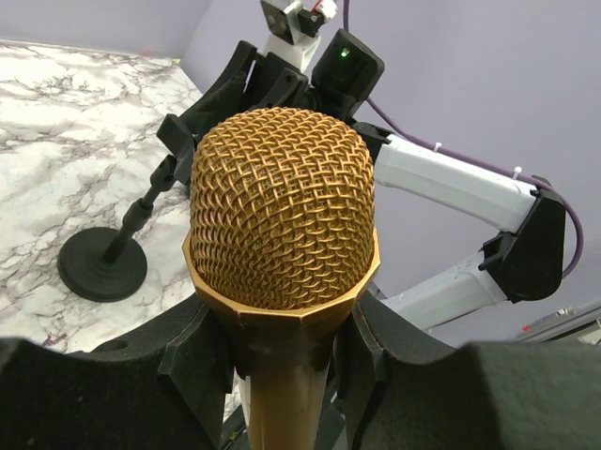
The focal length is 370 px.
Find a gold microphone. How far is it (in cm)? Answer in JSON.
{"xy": [283, 253], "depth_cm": 7.4}
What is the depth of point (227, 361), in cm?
10.7
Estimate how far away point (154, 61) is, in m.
0.873
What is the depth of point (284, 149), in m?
0.074
